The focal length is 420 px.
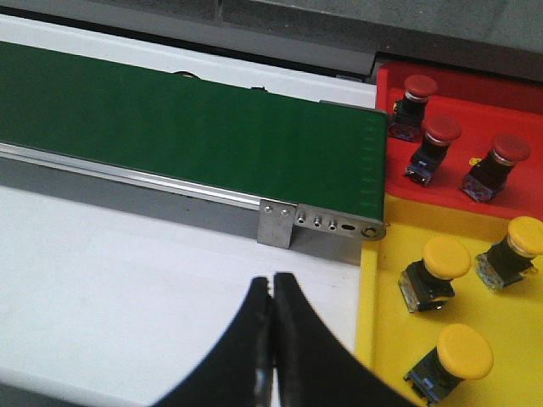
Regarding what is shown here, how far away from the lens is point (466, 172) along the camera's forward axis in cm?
50.3

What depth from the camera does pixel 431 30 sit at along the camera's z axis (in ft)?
1.738

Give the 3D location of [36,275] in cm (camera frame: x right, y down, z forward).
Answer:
(-21.2, 7.5, 38.5)

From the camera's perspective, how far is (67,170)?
0.396 metres

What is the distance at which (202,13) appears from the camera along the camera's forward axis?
58.3 centimetres

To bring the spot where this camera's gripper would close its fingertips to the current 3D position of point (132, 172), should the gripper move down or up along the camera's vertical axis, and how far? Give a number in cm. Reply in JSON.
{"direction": "up", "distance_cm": 5.1}

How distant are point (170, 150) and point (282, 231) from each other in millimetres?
133

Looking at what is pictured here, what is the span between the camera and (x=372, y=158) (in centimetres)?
41.1

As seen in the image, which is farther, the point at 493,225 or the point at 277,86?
the point at 277,86

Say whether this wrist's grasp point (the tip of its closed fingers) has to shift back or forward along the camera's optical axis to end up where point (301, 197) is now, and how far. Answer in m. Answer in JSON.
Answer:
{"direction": "forward", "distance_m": 0.258}

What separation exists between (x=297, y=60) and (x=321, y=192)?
12.10 inches

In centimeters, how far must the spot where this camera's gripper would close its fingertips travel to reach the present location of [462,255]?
26.7

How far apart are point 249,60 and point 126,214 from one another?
1.052 ft

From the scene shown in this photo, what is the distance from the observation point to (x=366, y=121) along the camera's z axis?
446mm

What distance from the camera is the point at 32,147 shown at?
15.35 inches

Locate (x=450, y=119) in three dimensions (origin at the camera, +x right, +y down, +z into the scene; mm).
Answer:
(191, -78, 443)

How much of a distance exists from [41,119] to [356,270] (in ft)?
1.130

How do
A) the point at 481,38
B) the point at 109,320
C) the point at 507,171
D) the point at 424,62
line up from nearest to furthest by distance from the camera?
1. the point at 109,320
2. the point at 507,171
3. the point at 481,38
4. the point at 424,62

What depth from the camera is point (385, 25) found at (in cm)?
53.4

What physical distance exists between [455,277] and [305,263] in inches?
5.43

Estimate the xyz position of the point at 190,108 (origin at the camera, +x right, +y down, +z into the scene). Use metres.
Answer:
(-0.083, -0.090, 0.441)

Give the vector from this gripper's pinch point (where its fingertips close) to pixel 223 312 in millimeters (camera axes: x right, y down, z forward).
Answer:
(-43, 74, 258)

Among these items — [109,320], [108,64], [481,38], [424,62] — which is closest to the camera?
[109,320]

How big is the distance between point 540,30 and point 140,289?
587 mm

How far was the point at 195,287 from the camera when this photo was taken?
388 mm

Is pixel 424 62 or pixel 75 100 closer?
pixel 75 100

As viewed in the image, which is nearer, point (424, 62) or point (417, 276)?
point (417, 276)
